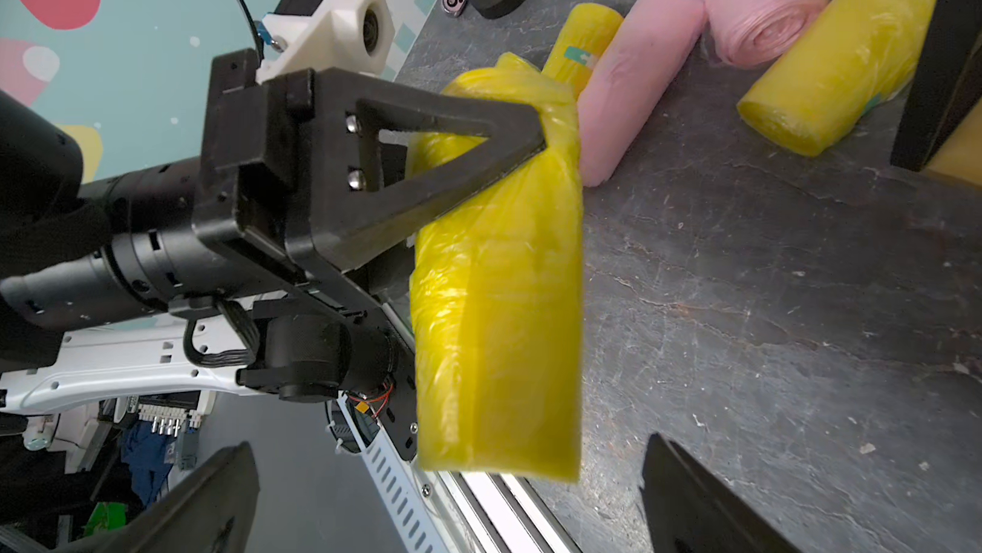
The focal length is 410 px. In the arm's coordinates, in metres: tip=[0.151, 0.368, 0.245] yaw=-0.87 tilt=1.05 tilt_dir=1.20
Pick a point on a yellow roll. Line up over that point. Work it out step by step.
Yellow roll: at (499, 304)
Going straight down, the gripper lands at: (486, 474)
Offset right in the picture ~ 0.009 m
Offset up in the picture ~ 0.040 m
Picture right, in the arm's axes = (cos(yaw), sin(yaw)) = (cos(-0.87), sin(-0.87)) = (0.645, -0.764)
Picture up, in the arm's axes = (-sin(yaw), cos(yaw)) = (0.764, 0.645)
Move = offset right * picture right + offset up * picture up = 0.009 * (0.645, -0.764) + 0.040 * (0.764, 0.645) = (0.036, 0.019) m
Goal = tip + move = (0.151, 0.368) + (0.036, 0.019) = (0.187, 0.387) m
Distance to move = sqrt(0.036**2 + 0.019**2) = 0.041 m
Lined up already (within 0.02 m)? 0.041 >= 0.02, so no
